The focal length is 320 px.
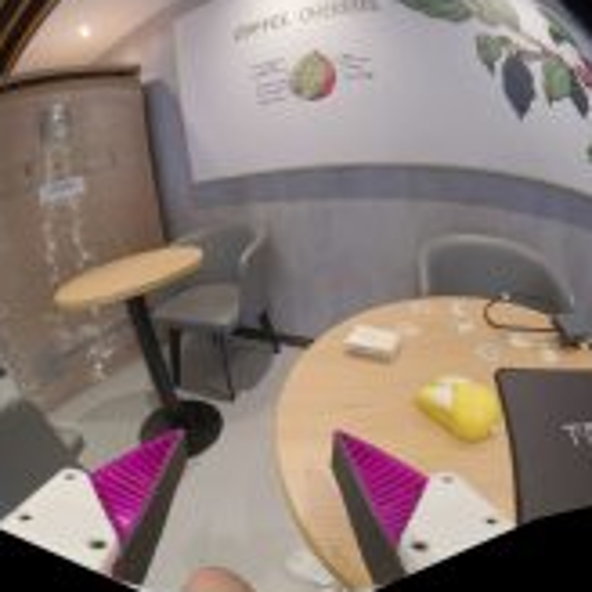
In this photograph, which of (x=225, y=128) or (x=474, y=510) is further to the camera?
(x=225, y=128)

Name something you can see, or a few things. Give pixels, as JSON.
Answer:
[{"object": "smaller round table", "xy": [131, 276]}, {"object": "grey laptop", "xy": [568, 434]}, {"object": "round wooden table", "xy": [341, 427]}, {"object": "person", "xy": [222, 586]}]

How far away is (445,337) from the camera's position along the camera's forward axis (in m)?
0.42

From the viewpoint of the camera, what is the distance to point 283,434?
0.943 ft

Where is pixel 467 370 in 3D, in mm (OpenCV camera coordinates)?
(219, 86, 347)

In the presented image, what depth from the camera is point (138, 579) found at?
0.175 feet

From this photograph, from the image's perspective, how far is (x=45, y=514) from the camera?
1.97 inches

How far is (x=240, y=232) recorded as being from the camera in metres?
1.72

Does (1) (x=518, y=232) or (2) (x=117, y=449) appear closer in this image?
(1) (x=518, y=232)

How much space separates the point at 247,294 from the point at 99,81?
5.107 ft

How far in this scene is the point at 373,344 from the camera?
0.40 m

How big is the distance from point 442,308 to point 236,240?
1.41 meters

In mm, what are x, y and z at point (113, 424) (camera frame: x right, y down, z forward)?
(-949, 667, 1363)

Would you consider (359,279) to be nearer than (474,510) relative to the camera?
No

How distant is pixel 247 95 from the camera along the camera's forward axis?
1349mm

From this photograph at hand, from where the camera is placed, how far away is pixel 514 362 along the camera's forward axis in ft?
1.12

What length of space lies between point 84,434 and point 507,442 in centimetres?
176.5

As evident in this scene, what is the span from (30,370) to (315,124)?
6.341 ft
